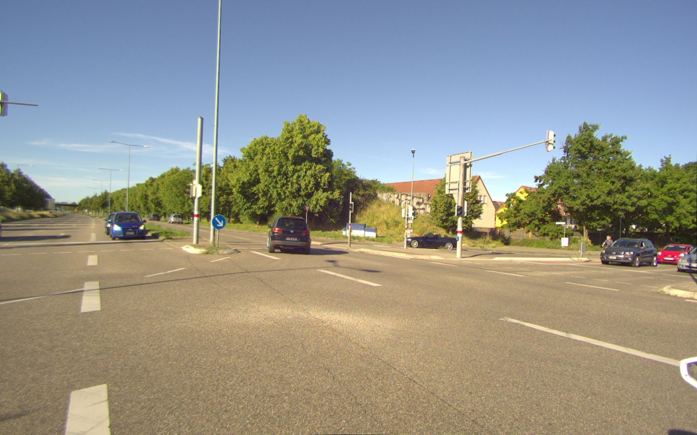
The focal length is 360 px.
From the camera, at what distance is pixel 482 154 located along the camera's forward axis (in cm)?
1906

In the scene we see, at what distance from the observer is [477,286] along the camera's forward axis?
9670 millimetres

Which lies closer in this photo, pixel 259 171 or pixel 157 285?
pixel 157 285

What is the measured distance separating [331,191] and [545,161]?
27.1 metres

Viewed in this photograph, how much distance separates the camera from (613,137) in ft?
124

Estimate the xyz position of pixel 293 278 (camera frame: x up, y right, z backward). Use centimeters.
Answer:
(-141, -145, -899)

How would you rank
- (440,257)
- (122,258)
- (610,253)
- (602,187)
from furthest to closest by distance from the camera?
1. (602,187)
2. (610,253)
3. (440,257)
4. (122,258)

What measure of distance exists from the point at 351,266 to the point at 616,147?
38674 mm

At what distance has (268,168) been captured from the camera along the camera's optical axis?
3763 cm

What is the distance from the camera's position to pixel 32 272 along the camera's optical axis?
8751mm

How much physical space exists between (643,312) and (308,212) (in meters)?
38.3

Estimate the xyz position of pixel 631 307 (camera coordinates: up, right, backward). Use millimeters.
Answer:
(-1819, 6094, -7763)

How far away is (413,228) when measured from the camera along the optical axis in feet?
124

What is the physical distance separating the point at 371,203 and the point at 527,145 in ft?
87.9

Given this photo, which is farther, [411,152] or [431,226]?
[431,226]

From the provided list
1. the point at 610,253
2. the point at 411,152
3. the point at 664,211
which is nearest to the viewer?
the point at 610,253

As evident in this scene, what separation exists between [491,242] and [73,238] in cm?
3495

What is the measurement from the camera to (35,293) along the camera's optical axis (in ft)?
21.8

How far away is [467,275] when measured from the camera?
11722 millimetres

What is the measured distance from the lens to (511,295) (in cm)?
836

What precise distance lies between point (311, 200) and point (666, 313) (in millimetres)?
32630

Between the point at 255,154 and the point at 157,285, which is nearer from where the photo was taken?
the point at 157,285

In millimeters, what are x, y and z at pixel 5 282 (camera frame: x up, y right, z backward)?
(-1281, -7391, -7641)
